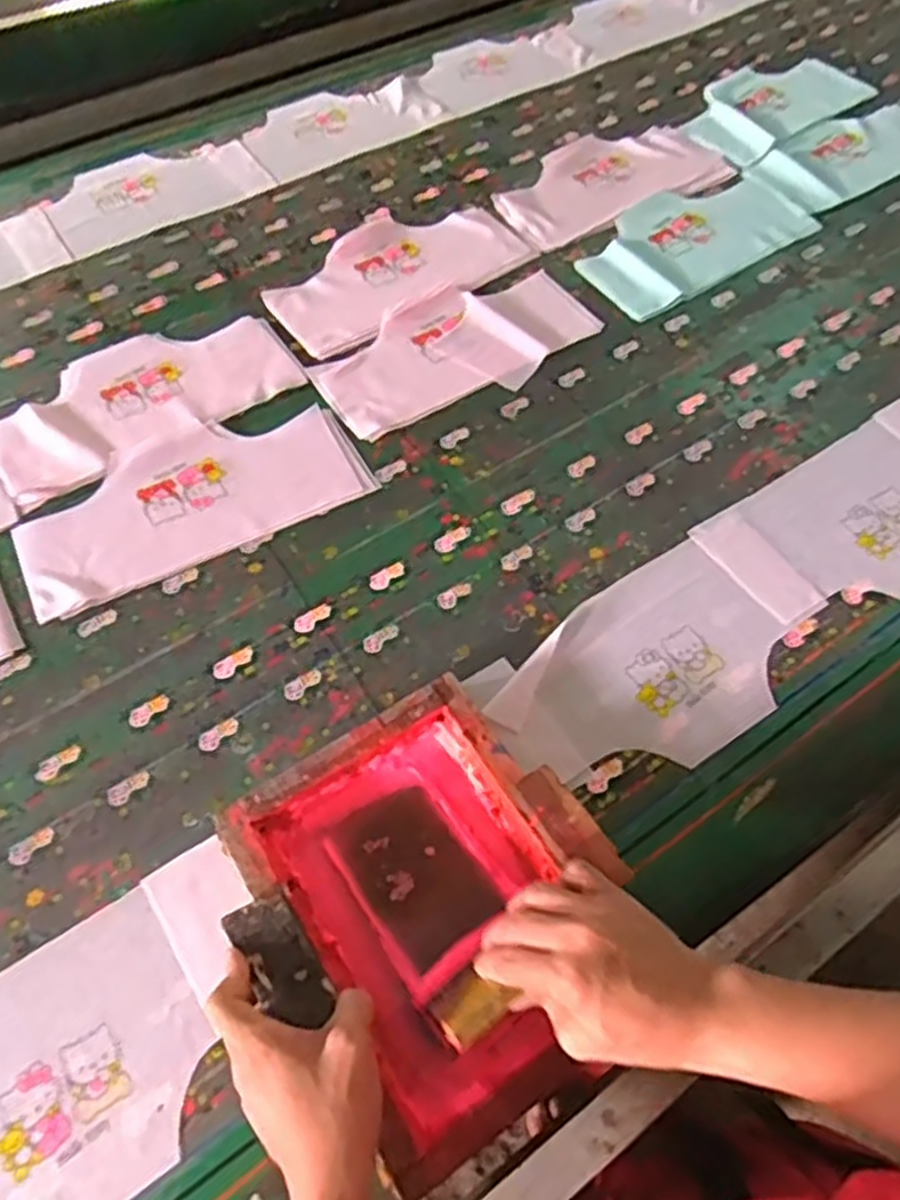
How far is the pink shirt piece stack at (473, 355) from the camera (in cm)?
88.1
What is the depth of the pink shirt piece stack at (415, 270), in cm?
94.2
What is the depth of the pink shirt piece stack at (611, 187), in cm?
103.9
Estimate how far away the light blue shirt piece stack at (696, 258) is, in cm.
98.3
